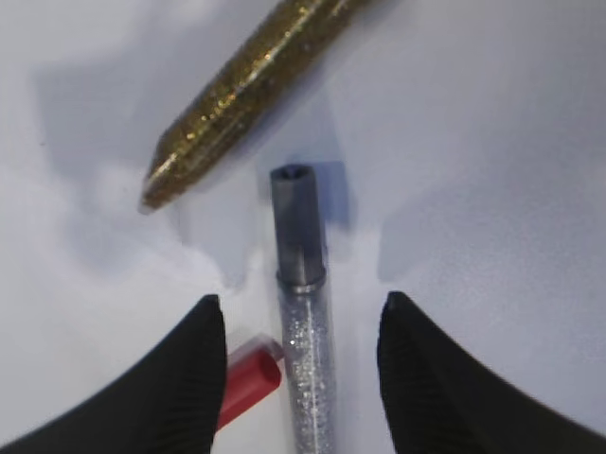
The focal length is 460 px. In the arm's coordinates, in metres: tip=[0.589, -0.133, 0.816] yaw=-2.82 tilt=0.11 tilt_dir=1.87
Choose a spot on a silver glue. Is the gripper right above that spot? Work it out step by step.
Silver glue: at (305, 331)
Spot straight below the gripper: (300, 297)
Gap right in the image ~ 0.001 m
Gap up in the image ~ -0.013 m
Image right, in the arm's axes = (cos(yaw), sin(yaw)) = (cos(-2.82), sin(-2.82)) = (-0.949, -0.316)
Image up, in the arm's axes = (-sin(yaw), cos(yaw)) = (0.316, -0.949)
Move = gap right * image right + gap up * image up = 0.001 * (-0.949, -0.316) + (-0.013) * (0.316, -0.949) = (-0.005, 0.012) m
Goal = tip + move = (0.589, -0.133) + (-0.005, 0.012) = (0.584, -0.121) m
Length of the move = sqrt((-0.005)**2 + 0.012**2) = 0.013 m
Lined up (within 0.02 m)? 0.013 < 0.02, so yes
